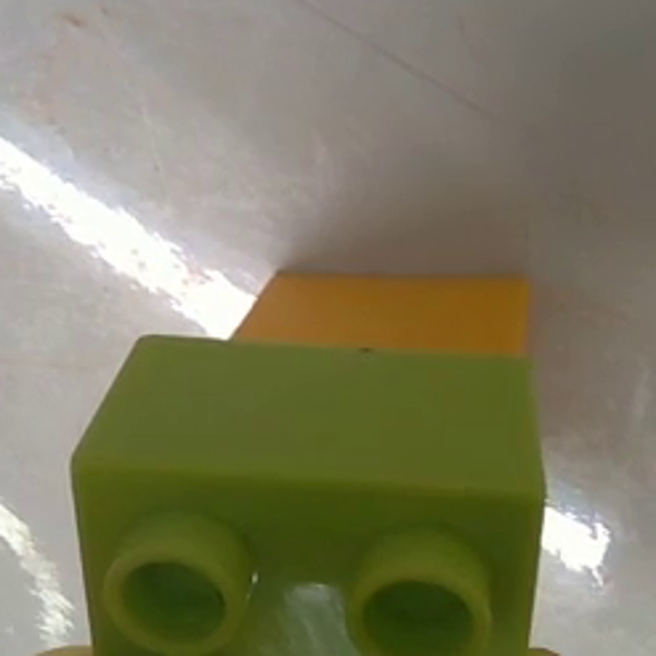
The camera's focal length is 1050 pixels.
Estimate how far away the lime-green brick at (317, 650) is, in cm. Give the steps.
Real size ≈ 3.0 cm
Opposite edges: (96, 650), (524, 650)
Size in the image = 524 - 96 = 428 px
Distance = focal length · real size / size in the image = 1050 · 3.0 / 428 = 7.4 cm
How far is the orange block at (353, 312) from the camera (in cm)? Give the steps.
Real size ≈ 3.1 cm
Opposite edges: (254, 310), (527, 317)
Size in the image = √((527 - 254)² + (317 - 310)²) = 273 px
Distance = focal length · real size / size in the image = 1050 · 3.1 / 273 = 11.9 cm
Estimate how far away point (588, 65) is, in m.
0.109
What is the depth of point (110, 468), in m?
0.070
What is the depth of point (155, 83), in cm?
12.3
